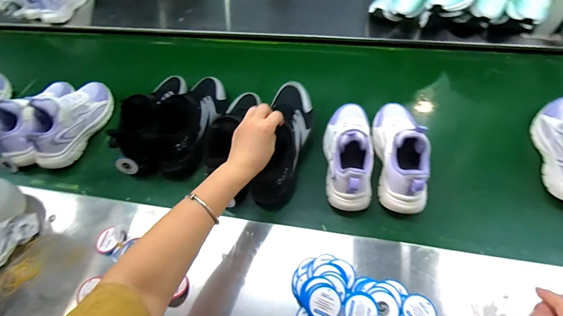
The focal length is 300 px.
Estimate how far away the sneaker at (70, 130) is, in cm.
68.4
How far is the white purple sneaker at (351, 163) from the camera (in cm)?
59.7
